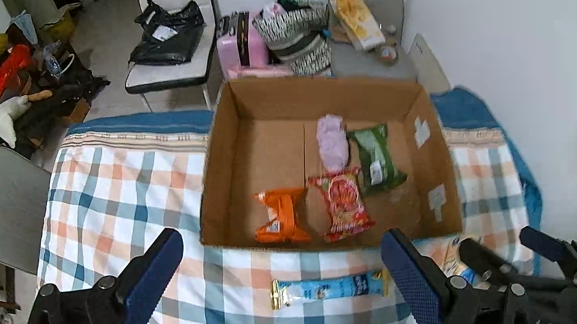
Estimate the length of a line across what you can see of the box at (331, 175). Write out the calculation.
Physical span ≈ 26.6 cm
Endpoints: (331, 78), (331, 250)
Span in the image = 250 - 78 = 172 px
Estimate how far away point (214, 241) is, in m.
0.302
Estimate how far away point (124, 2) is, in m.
2.332
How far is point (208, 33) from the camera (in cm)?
109.0
